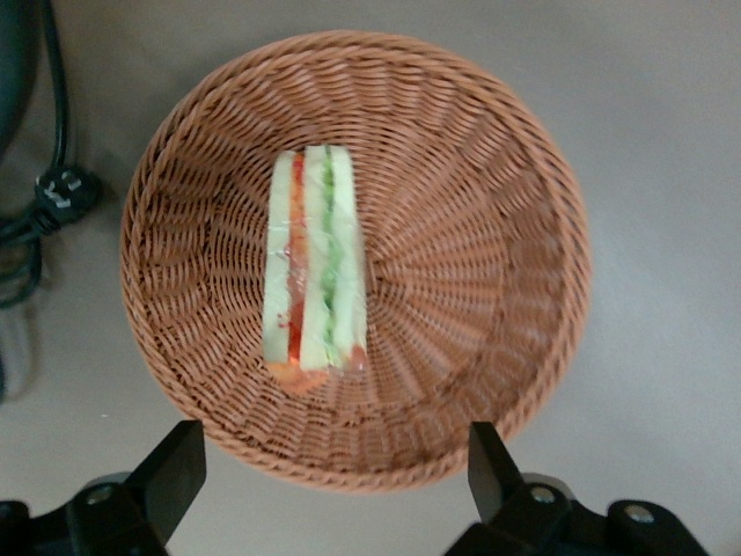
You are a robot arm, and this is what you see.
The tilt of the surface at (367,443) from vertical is 29°.
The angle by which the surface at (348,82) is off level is 61°.
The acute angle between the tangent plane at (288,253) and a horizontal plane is 46°.
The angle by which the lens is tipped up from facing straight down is 13°.
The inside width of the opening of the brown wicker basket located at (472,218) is 27 centimetres.
